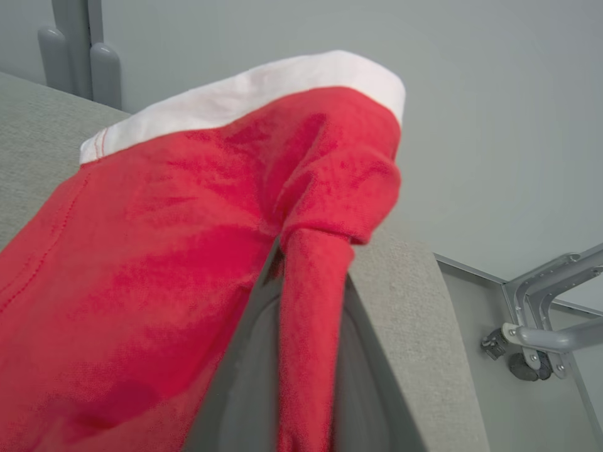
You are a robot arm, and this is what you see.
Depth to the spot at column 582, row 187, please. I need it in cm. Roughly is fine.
Roughly 55 cm

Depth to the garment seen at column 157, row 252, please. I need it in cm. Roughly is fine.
Roughly 12 cm

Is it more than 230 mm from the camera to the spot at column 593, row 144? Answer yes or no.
Yes

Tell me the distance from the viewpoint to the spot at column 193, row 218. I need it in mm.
Roughly 121 mm

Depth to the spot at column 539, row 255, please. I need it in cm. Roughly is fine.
Roughly 74 cm

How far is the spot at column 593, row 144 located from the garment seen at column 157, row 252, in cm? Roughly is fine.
Roughly 66 cm

